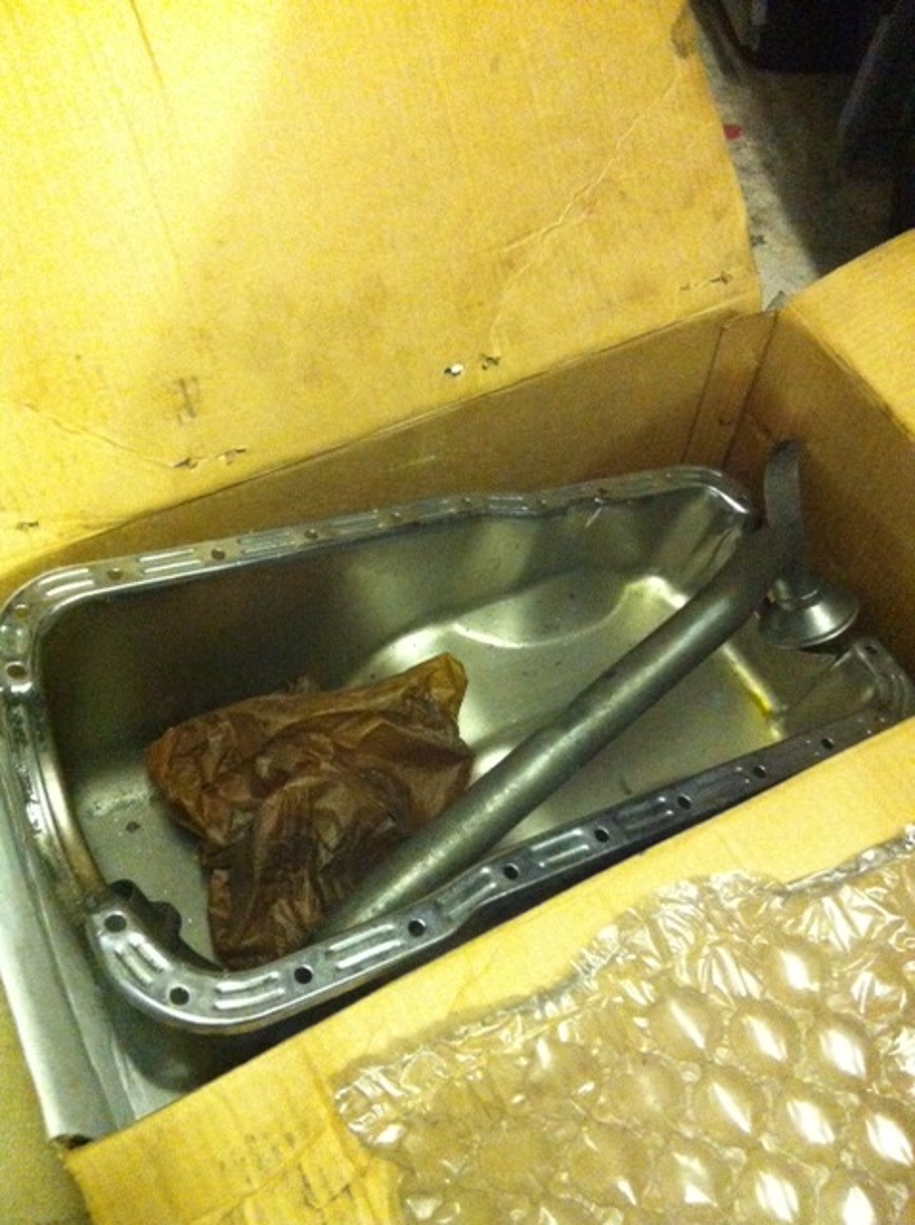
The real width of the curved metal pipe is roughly 2.8 cm.
